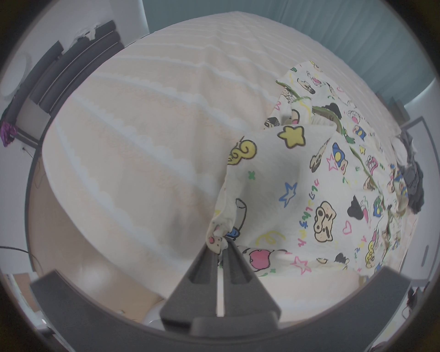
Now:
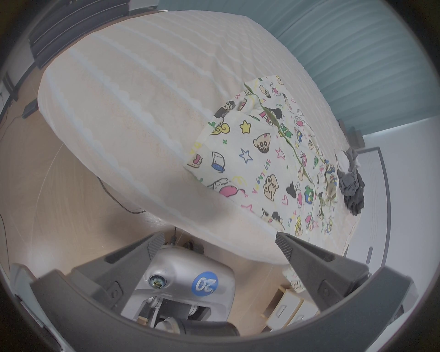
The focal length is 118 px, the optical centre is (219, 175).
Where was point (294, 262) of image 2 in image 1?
on the gripper
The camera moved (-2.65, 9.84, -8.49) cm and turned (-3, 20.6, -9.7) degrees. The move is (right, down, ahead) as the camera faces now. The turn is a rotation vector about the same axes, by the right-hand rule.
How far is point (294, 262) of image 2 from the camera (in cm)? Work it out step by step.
In image 1: it moves with the camera, so can't triangulate
Estimated depth ≈ 6.0 cm
